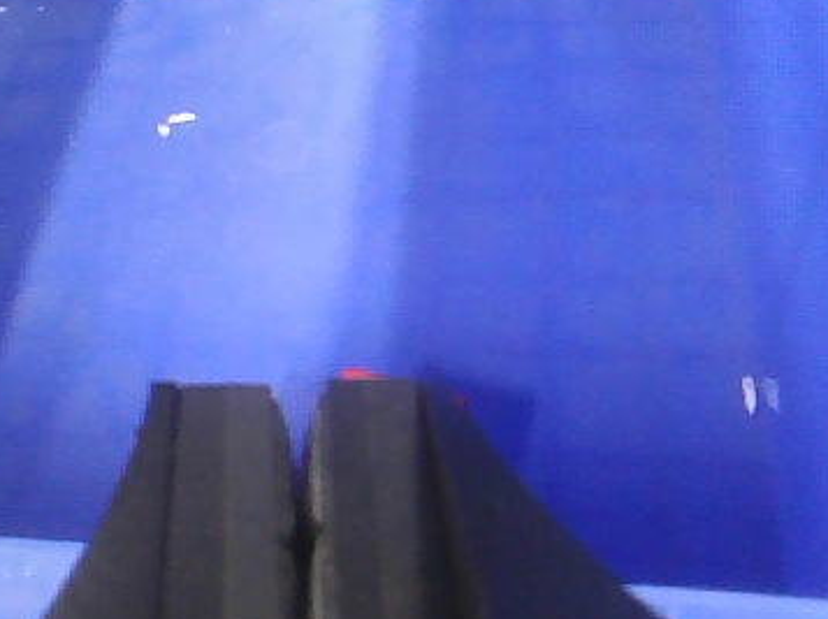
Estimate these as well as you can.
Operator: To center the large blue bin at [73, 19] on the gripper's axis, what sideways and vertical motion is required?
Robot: Left 3.7 in / down 2.3 in.
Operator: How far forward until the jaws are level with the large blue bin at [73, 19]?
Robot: 15.6 in.
